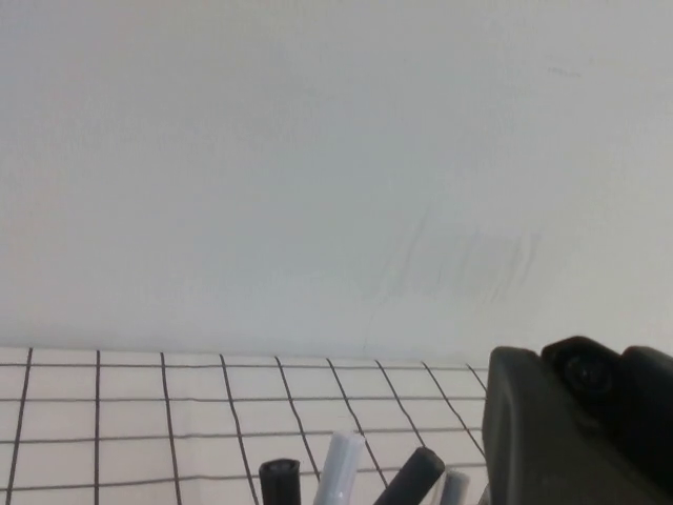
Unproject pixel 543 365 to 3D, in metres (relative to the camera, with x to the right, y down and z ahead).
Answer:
(0.035, 0.017, 0.106)

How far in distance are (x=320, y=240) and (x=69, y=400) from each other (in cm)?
22.2

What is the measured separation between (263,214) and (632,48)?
0.321 m

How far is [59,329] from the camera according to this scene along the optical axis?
500 millimetres

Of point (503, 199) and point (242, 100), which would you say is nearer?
point (242, 100)

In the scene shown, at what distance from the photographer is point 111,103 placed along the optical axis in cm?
43.1

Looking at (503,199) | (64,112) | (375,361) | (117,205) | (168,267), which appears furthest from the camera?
(375,361)

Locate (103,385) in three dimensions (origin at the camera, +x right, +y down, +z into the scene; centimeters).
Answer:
(-17.0, 9.4, 48.0)

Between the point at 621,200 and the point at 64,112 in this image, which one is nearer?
the point at 64,112

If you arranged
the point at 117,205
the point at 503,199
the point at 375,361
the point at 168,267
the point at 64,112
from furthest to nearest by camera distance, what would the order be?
the point at 375,361 > the point at 503,199 > the point at 168,267 > the point at 117,205 > the point at 64,112

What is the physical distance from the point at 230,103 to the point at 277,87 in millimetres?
35

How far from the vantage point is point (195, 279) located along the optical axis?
0.510 meters

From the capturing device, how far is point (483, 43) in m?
0.477

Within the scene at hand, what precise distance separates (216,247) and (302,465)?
0.582ft

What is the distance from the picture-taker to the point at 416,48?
0.466 m

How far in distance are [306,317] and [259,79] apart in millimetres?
208

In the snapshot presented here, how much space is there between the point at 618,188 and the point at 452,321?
188 mm

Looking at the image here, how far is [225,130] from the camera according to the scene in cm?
45.8

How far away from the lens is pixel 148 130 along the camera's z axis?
445 mm

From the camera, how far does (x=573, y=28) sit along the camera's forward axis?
48.9 centimetres

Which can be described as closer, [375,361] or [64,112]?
[64,112]

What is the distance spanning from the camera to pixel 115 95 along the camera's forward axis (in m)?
0.429

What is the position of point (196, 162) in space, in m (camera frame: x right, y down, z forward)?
(-0.098, -0.072, 0.464)
